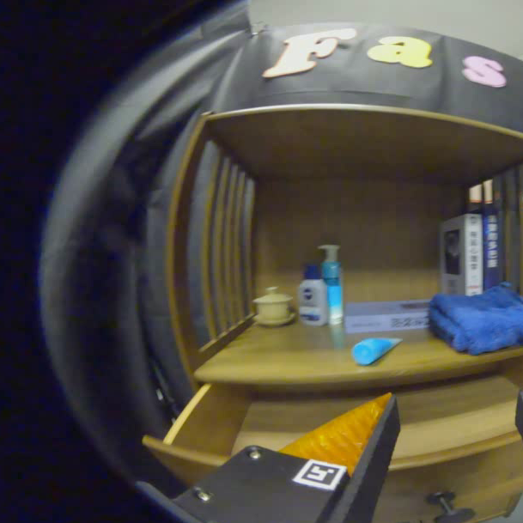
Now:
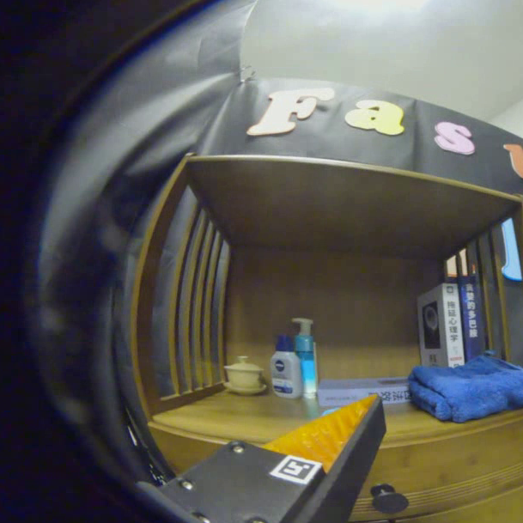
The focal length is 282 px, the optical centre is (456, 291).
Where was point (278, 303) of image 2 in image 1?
[304, 230]
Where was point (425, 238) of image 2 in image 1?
[451, 168]
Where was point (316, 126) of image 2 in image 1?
[337, 63]
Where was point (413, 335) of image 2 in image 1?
[434, 258]
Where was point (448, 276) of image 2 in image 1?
[472, 203]
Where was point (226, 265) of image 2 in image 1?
[251, 200]
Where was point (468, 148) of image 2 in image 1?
[498, 81]
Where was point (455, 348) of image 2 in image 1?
[474, 276]
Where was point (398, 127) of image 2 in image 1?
[424, 60]
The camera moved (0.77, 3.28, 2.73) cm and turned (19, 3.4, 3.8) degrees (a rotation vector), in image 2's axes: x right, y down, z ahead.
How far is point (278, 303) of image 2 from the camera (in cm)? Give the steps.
In image 1: (304, 230)
Lens distortion: too large to triangulate
Depth by eye: about 53.7 cm
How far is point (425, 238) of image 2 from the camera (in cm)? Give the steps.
In image 1: (451, 168)
Lens distortion: too large to triangulate
Depth by eye: about 60.2 cm
